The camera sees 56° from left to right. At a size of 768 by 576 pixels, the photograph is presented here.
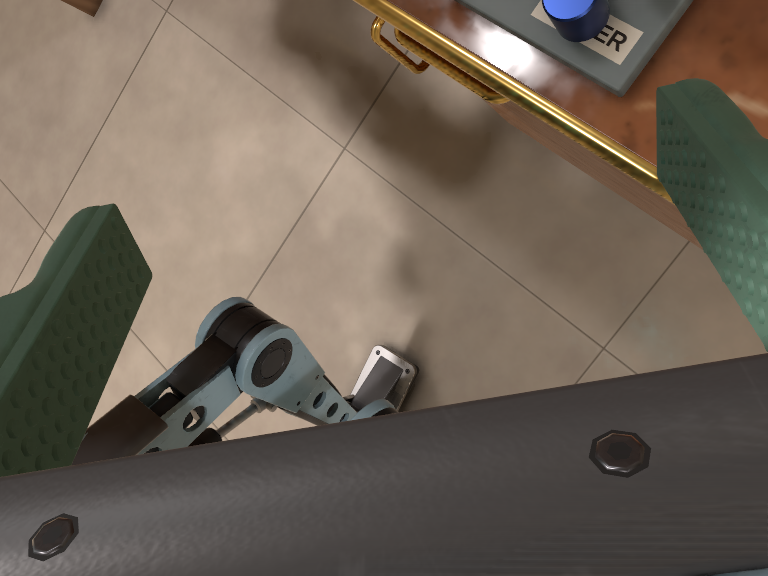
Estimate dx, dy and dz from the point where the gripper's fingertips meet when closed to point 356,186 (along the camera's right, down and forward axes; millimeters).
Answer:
(-51, -168, 1194)

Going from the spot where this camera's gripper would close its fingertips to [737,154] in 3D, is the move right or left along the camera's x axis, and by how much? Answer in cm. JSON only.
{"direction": "right", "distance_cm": 5.5}

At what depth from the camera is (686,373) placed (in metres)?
0.06

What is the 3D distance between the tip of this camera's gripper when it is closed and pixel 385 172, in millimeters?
1183

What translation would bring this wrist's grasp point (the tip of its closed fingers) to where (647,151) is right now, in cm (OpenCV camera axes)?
(12.9, -4.6, 20.1)

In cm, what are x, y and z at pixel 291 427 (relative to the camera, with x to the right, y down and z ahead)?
(-17.5, 26.4, 136.8)

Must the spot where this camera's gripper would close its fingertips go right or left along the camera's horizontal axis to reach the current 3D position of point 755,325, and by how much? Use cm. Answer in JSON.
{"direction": "right", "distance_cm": 5.6}

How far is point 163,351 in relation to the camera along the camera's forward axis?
5.038 ft

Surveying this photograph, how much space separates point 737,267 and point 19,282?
191.6 cm

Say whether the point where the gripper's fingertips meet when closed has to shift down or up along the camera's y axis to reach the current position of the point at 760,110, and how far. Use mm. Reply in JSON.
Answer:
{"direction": "up", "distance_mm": 60}

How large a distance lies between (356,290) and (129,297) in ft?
3.86

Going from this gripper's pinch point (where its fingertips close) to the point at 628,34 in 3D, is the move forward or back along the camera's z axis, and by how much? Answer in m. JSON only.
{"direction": "forward", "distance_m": 0.198}

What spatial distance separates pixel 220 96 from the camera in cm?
152.1

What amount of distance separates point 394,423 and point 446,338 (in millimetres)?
1175

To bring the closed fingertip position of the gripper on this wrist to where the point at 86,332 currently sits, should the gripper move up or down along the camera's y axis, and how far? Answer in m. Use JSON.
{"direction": "down", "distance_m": 0.029}

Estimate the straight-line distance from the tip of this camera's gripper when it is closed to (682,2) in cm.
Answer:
26.1

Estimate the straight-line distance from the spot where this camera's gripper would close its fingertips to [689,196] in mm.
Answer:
59

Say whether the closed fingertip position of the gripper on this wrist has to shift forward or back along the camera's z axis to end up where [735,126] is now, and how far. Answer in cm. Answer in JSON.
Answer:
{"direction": "back", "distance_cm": 3.2}

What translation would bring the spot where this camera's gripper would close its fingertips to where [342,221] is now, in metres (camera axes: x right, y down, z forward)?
(-0.077, -0.104, 1.202)

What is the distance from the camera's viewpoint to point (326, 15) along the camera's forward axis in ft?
4.63
